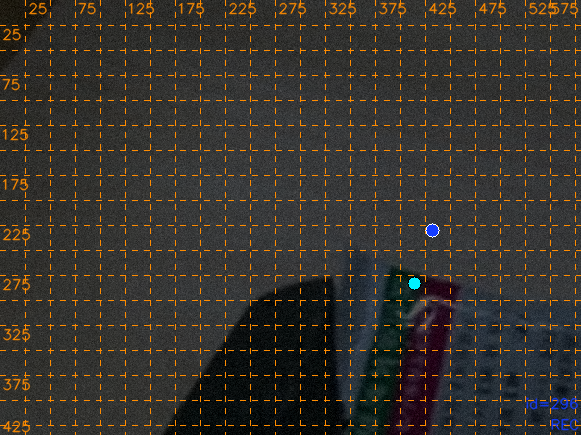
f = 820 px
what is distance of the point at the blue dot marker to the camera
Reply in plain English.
The range from the camera to the point at the blue dot marker is 16.0 cm.

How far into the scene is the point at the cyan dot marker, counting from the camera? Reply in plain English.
The point at the cyan dot marker has a depth from the camera of 14.4 cm.

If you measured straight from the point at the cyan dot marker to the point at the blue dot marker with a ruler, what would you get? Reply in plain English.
The distance from the point at the cyan dot marker to the point at the blue dot marker is 1.9 cm.

